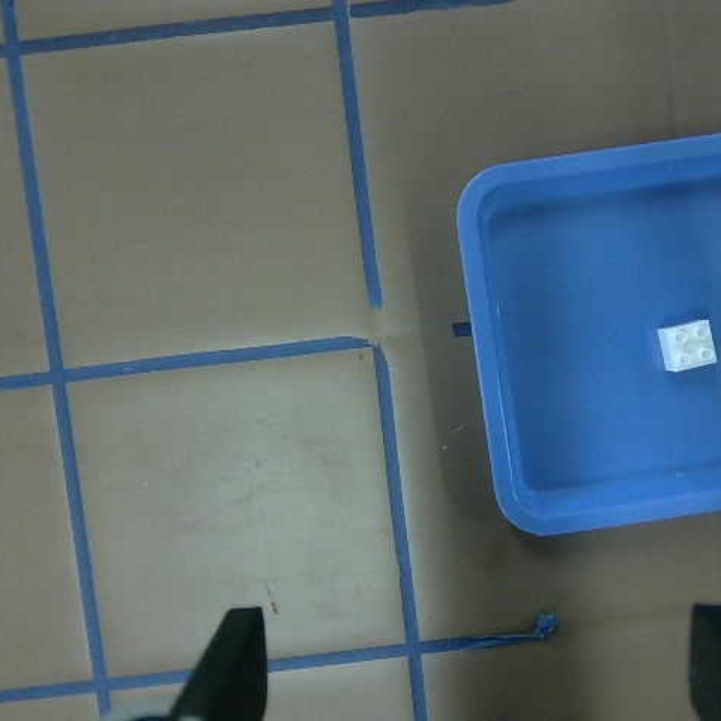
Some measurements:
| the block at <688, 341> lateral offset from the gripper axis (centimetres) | 18 to the right |
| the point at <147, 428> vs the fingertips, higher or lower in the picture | higher |
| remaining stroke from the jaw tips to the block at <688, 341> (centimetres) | 35 |
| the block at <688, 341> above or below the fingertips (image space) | above |
